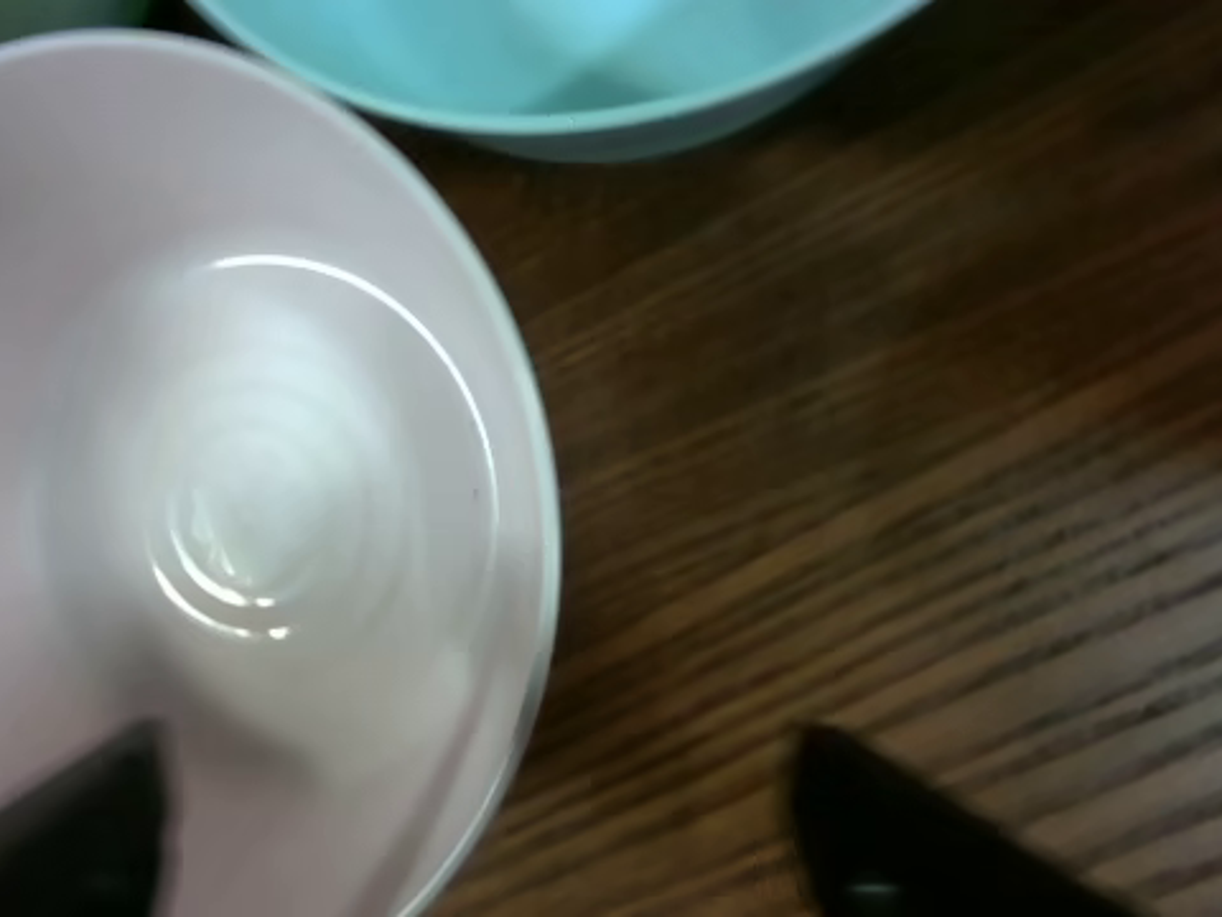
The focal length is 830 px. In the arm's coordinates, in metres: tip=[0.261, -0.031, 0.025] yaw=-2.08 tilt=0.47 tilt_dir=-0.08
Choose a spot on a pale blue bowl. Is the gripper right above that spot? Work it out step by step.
Pale blue bowl: at (579, 80)
Going straight down, the gripper lands at: (552, 670)
Error right in the image ~ 0.004 m
Error up in the image ~ 0.094 m
Image right, in the arm's axes = (cos(yaw), sin(yaw)) = (cos(-2.08), sin(-2.08)) = (-0.487, -0.873)
Image up, in the arm's axes = (-sin(yaw), cos(yaw)) = (0.873, -0.487)
Move = error right * image right + error up * image up = 0.004 * (-0.487, -0.873) + 0.094 * (0.873, -0.487) = (0.080, -0.049) m
Target = tip + move = (0.261, -0.031) + (0.080, -0.049) = (0.341, -0.080) m
Distance to move = sqrt(0.080**2 + (-0.049)**2) = 0.094 m
Lined up (within 0.02 m)? 0.094 >= 0.02, so no
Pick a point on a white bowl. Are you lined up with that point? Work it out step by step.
White bowl: at (128, 469)
Going straight down, the gripper lands at: (552, 670)
Error right in the image ~ -0.077 m
Error up in the image ~ 0.031 m
Image right, in the arm's axes = (cos(yaw), sin(yaw)) = (cos(-2.08), sin(-2.08)) = (-0.487, -0.873)
Image up, in the arm's axes = (-sin(yaw), cos(yaw)) = (0.873, -0.487)
Move = error right * image right + error up * image up = -0.077 * (-0.487, -0.873) + 0.031 * (0.873, -0.487) = (0.065, 0.052) m
Target = tip + move = (0.261, -0.031) + (0.065, 0.052) = (0.326, 0.021) m
Distance to move = sqrt(0.065**2 + 0.052**2) = 0.083 m
Lined up (within 0.02 m)? 0.083 >= 0.02, so no
